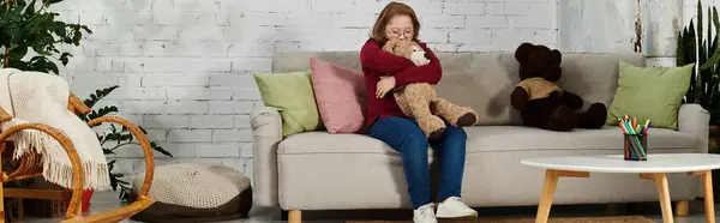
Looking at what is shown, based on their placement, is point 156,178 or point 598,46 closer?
point 156,178

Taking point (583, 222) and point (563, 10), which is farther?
point (563, 10)

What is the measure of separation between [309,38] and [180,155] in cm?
93

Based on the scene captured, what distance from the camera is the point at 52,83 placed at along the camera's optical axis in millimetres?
3408

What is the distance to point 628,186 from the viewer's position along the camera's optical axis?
3.98 metres

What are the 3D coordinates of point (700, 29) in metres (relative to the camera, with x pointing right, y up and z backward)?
(1.58, 0.38, -4.52)

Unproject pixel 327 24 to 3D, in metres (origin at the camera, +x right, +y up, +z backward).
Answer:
(-0.18, 0.47, -5.25)

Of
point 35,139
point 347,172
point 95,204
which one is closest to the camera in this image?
point 35,139

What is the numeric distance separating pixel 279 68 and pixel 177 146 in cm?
115

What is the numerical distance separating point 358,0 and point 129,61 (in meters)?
1.27

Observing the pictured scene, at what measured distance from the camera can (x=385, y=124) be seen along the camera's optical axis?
3793 mm

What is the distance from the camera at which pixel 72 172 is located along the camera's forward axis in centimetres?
315

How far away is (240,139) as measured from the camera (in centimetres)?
524

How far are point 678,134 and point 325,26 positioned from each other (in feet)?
6.63

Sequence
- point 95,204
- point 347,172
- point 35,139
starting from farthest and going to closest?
point 95,204
point 347,172
point 35,139

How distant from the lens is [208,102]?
205 inches

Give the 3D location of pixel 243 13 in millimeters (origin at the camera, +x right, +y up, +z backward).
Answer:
(-624, 522, -5191)

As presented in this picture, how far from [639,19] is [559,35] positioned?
702mm

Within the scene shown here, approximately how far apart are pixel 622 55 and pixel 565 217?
94 cm

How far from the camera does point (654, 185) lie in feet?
13.2

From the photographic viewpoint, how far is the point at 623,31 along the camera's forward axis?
4.98 metres

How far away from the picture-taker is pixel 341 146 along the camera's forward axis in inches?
148
